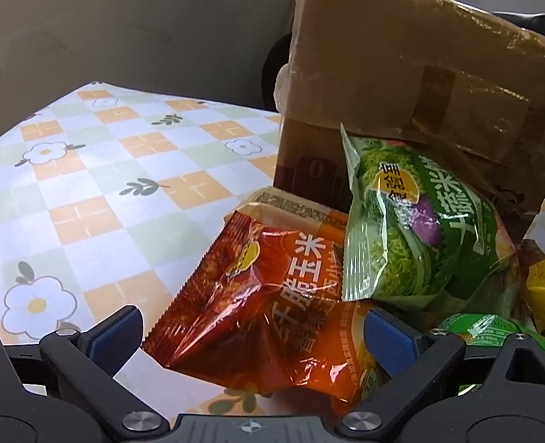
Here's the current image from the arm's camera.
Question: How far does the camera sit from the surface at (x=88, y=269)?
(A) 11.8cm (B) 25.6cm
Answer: (B) 25.6cm

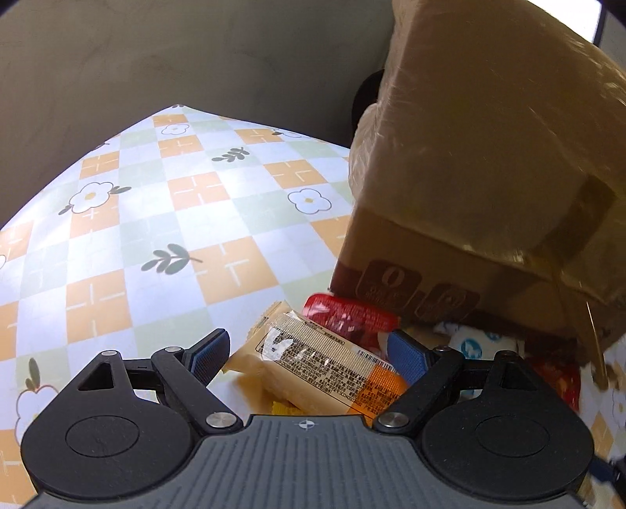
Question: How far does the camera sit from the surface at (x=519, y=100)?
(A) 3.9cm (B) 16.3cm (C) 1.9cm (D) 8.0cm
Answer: (D) 8.0cm

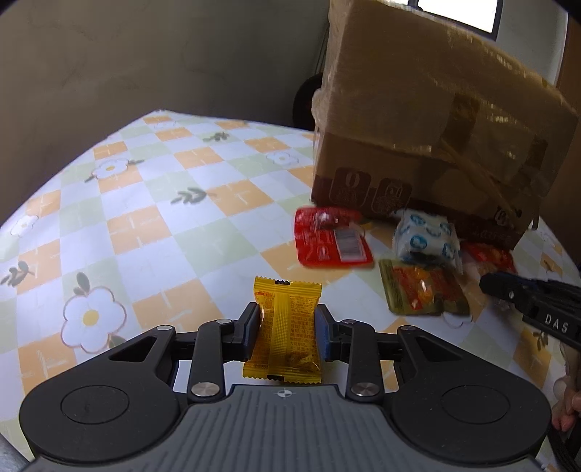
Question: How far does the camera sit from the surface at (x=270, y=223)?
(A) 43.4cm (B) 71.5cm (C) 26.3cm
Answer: (C) 26.3cm

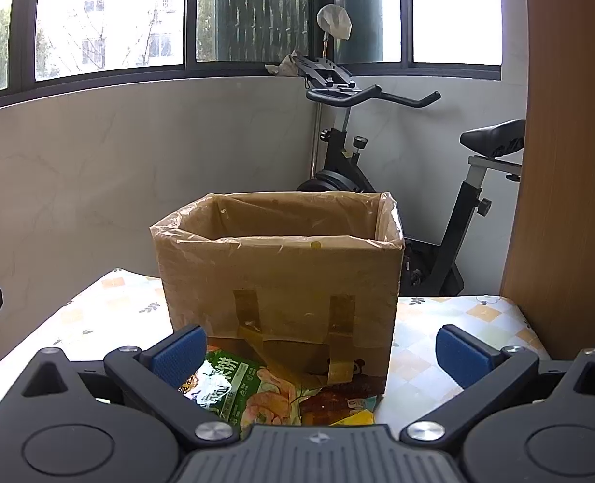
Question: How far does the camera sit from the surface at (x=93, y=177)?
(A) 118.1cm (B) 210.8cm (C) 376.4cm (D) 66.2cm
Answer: (A) 118.1cm

